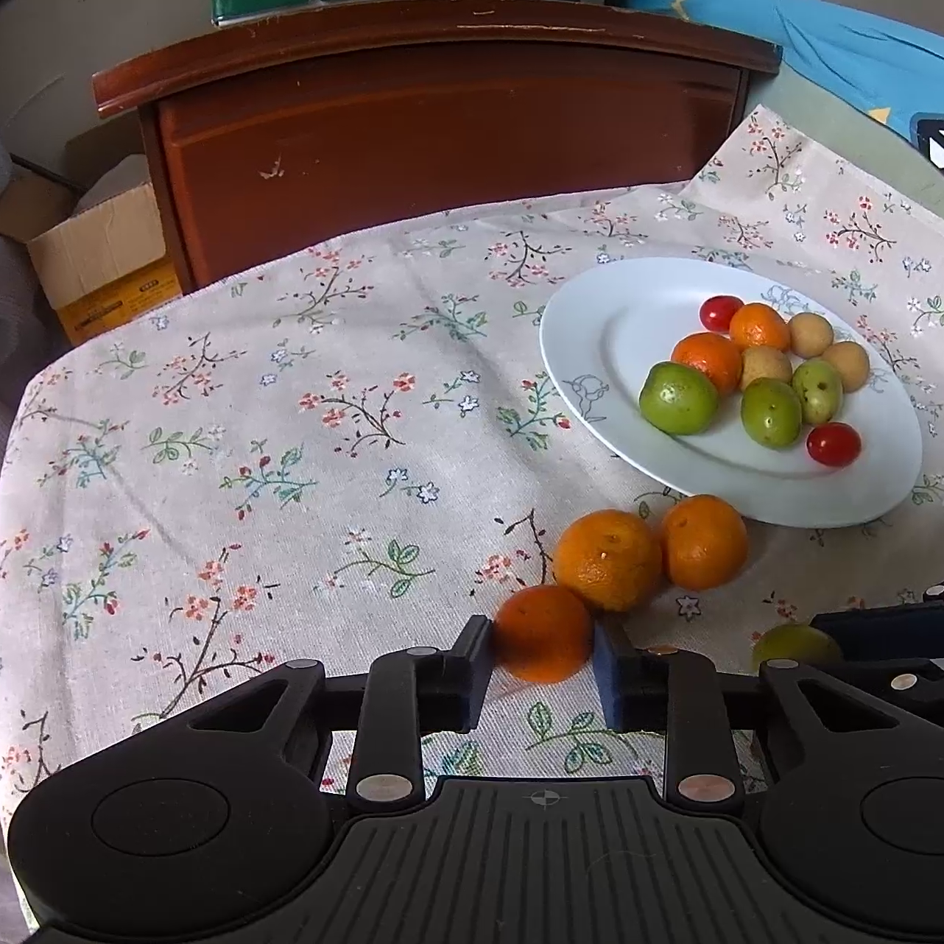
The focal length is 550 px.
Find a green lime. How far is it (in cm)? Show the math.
Pixel: (678, 397)
Edges: (644, 383), (713, 415)
Apparent size = √((713 - 644)² + (415 - 383)²) = 76 px
True size ≈ 3.1 cm
Depth = focal length × true size / apparent size = 550 × 3.1 / 76 = 22.4 cm
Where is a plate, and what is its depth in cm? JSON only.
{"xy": [617, 320], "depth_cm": 27.9}
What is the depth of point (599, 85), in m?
0.308
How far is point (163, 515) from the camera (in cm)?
18.7
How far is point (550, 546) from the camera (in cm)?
19.5
